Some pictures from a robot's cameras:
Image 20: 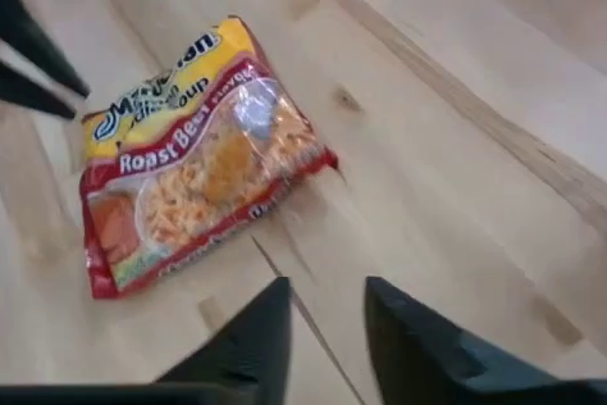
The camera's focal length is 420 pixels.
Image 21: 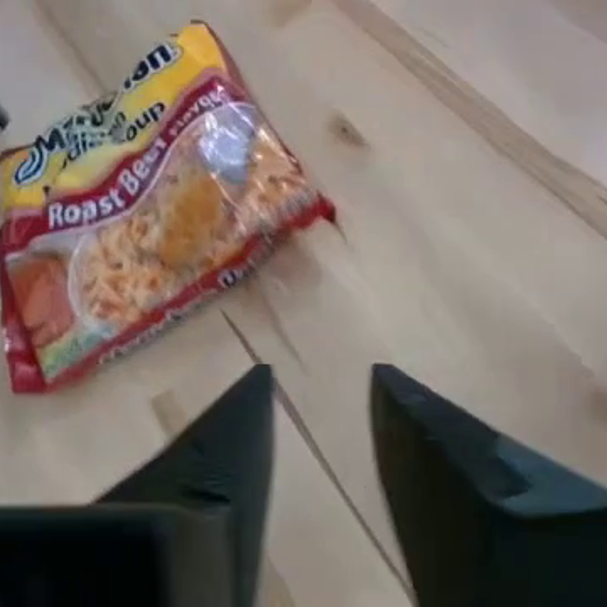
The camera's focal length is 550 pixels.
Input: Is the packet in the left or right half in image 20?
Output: Left
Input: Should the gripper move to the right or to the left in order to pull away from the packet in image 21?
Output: Right
